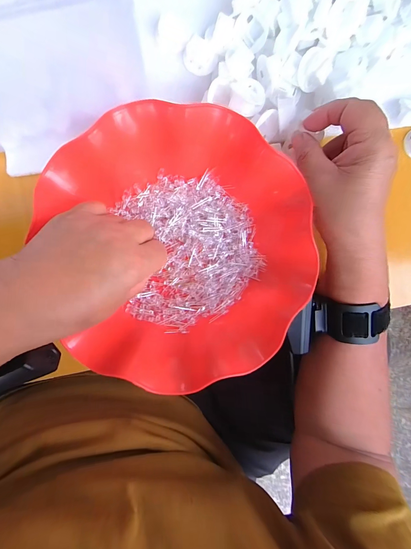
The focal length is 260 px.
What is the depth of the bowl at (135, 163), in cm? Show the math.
Endpoints: (172, 103), (172, 394)
Actual size ≈ 26.3 cm
Apparent size = 394 - 103 = 291 px
Depth = focal length * actual size / apparent size = 260 * 26.3 / 291 = 23.5 cm
